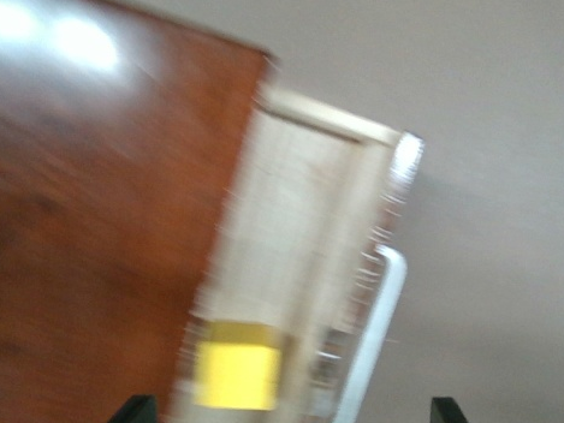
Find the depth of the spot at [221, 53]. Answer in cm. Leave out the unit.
26.5
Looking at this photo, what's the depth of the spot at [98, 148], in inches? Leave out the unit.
10.6
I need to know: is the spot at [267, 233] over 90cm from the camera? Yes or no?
no
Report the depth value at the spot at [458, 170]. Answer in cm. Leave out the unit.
49.1
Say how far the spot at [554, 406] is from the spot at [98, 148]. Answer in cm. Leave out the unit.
58.4
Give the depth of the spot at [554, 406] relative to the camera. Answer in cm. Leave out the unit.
53.4
